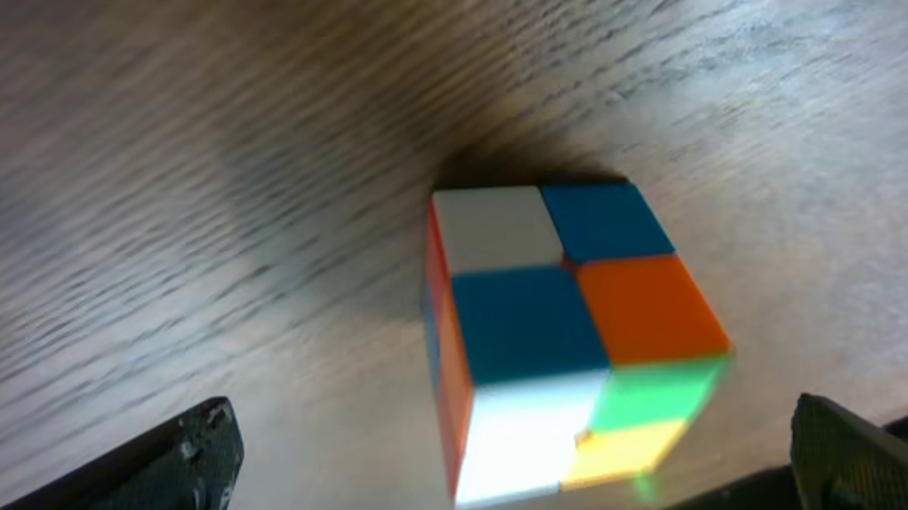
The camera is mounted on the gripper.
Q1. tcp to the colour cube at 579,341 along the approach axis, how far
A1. 0.006 metres

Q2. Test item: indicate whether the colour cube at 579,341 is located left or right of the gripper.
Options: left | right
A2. right

